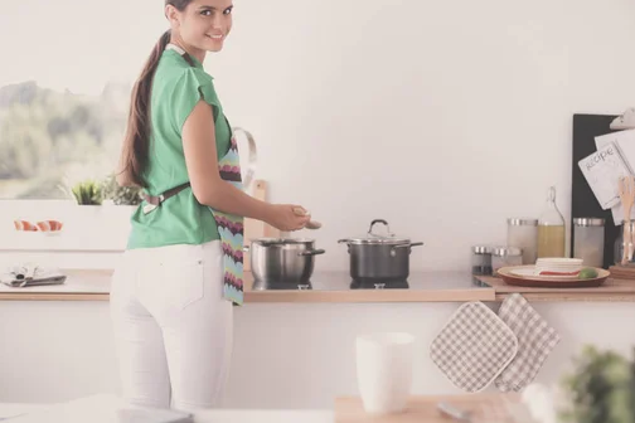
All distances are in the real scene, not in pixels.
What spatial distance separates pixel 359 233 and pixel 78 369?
114 centimetres

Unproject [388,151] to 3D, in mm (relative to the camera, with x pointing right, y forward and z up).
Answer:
(275, 3039, 232)

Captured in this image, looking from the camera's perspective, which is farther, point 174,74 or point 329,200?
point 329,200

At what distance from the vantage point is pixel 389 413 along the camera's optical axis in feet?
3.69

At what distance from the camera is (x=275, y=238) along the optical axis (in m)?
2.65

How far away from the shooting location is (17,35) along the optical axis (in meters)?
3.09

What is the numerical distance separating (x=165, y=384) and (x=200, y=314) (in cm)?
22

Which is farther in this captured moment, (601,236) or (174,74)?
(601,236)

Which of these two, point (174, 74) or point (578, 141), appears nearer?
point (174, 74)

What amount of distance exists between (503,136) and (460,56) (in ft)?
1.16

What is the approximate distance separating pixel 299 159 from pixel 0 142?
46.9 inches

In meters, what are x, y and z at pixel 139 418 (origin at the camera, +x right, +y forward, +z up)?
(-0.25, 1.10, -0.29)

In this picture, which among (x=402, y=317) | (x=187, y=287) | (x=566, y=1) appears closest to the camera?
(x=187, y=287)

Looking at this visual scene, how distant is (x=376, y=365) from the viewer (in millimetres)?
1116

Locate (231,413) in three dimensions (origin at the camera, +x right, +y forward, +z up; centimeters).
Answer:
(-13, 117, -30)

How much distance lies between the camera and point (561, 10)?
302 cm

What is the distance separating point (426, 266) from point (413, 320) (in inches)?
21.8

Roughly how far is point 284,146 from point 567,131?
3.63 ft

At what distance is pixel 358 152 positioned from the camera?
3044 millimetres

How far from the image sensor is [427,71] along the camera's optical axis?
3032 mm

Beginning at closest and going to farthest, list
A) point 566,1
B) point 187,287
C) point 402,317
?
point 187,287 < point 402,317 < point 566,1

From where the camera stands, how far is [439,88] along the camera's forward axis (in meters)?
3.03

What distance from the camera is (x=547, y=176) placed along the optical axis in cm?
305
